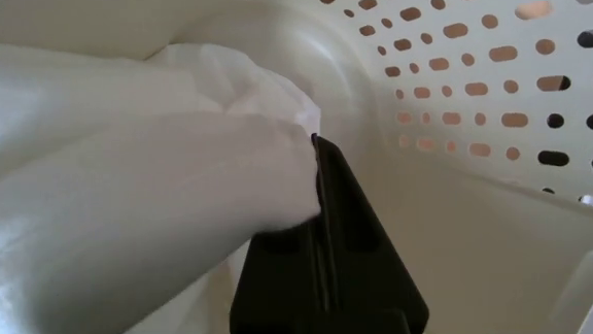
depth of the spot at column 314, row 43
39.8 centimeters.
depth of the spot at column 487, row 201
33.5 centimeters.
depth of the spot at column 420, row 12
33.0 centimeters.
